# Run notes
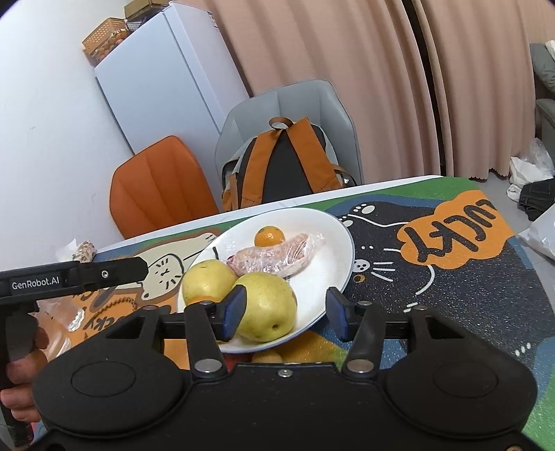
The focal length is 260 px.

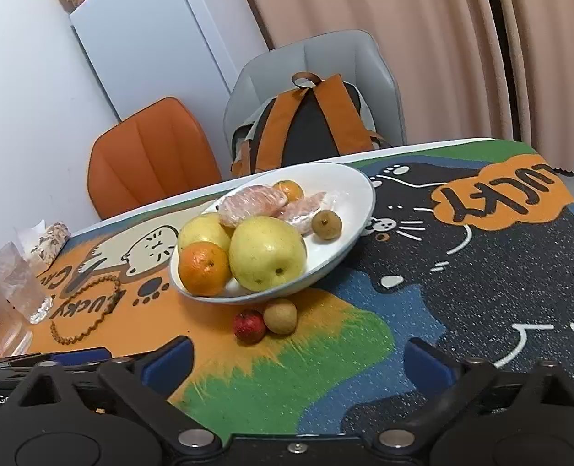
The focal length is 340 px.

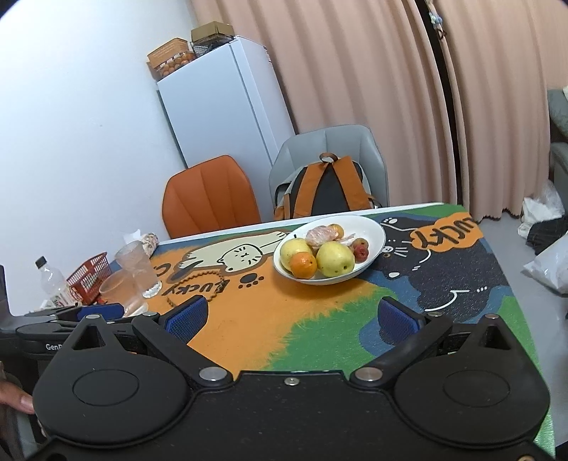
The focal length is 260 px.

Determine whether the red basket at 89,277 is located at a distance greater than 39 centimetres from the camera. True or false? true
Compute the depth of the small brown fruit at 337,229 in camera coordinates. Its depth is about 50.5 centimetres.
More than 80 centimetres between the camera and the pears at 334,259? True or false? false
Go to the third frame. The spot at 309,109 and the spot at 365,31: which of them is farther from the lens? the spot at 309,109
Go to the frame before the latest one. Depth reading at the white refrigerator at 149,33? Somewhere near 95.3 centimetres.
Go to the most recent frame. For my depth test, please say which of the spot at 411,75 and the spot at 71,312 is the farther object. The more distant is the spot at 411,75.
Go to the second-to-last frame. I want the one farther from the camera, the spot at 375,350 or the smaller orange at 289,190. The smaller orange at 289,190 is more distant.
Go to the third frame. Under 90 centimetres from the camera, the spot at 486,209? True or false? false
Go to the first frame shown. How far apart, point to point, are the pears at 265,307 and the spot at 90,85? roughly 135.4 centimetres
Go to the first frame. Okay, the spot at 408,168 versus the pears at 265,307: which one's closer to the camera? Going with the pears at 265,307.
